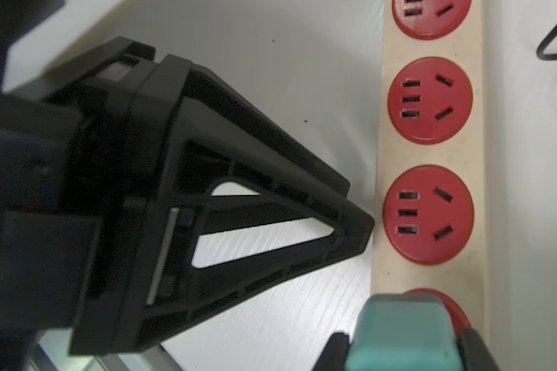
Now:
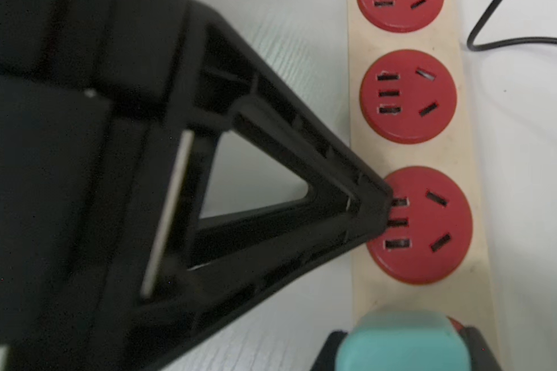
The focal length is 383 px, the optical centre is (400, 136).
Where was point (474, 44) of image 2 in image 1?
[544, 53]
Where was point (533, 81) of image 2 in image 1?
out of view
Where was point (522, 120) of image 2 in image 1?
out of view
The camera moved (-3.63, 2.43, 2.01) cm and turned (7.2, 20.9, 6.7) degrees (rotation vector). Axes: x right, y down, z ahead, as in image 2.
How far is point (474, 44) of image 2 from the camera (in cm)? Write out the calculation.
In image 1: (544, 53)
Lens distortion: small, but non-square pixels can throw off triangulation
Depth ≈ 17.9 cm
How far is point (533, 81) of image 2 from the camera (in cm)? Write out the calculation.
In image 1: out of view, so can't triangulate
Depth ≈ 17.3 cm
